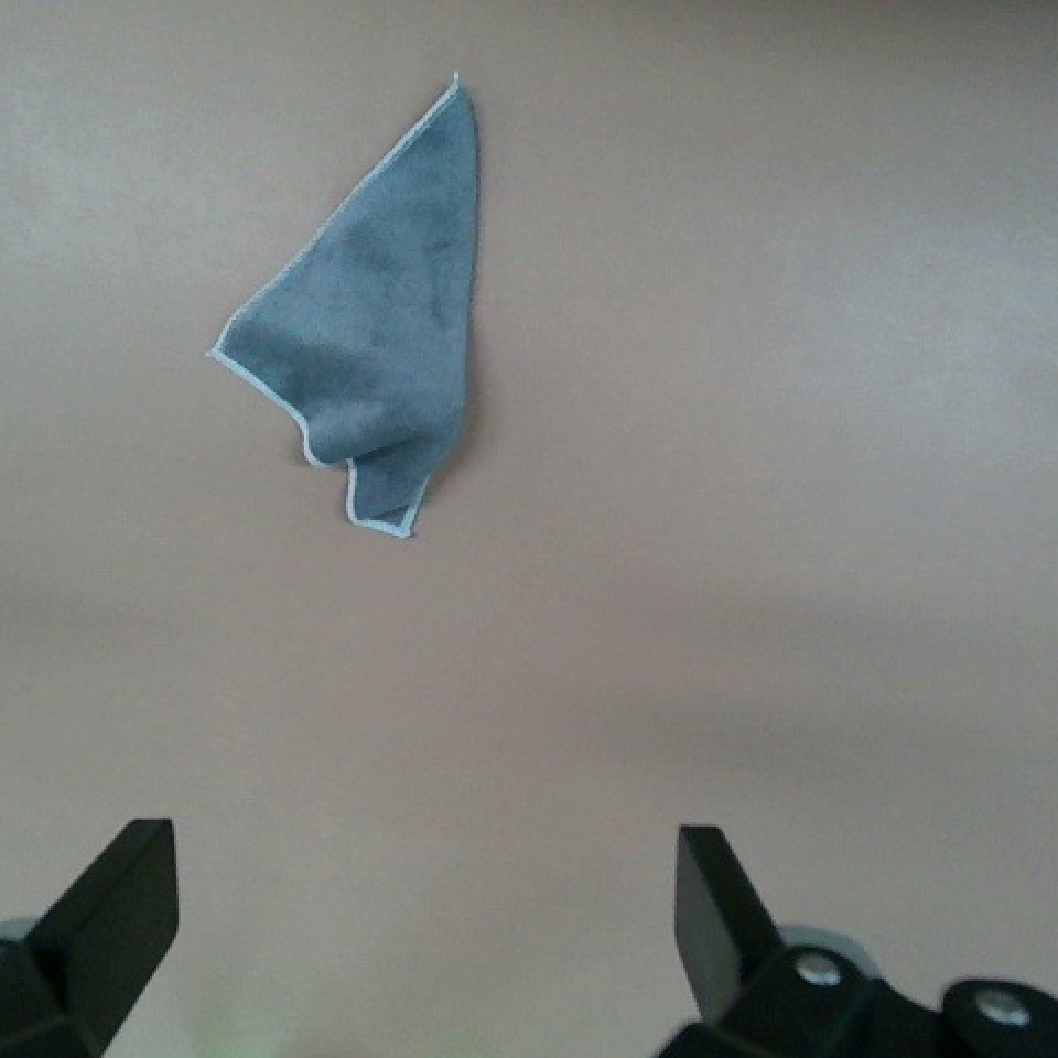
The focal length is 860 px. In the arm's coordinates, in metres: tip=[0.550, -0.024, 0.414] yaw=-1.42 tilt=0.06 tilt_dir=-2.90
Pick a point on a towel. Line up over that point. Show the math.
Towel: pixel (349, 340)
Where the gripper would land: (465, 514)
Offset right in the picture: about -0.071 m
Offset up in the picture: about 0.115 m
Picture right, in the arm's axes = (cos(yaw), sin(yaw)) = (cos(-1.42), sin(-1.42)) = (0.150, -0.989)
Picture up, in the arm's axes = (-sin(yaw), cos(yaw)) = (0.989, 0.150)
Move = offset right * picture right + offset up * picture up = -0.071 * (0.150, -0.989) + 0.115 * (0.989, 0.150) = (0.103, 0.087) m
Target = tip + move = (0.550, -0.024) + (0.103, 0.087) = (0.653, 0.063) m
Distance to move = sqrt(0.103^2 + 0.087^2) = 0.135 m
Lined up already (within 0.02 m)? 0.135 >= 0.02, so no
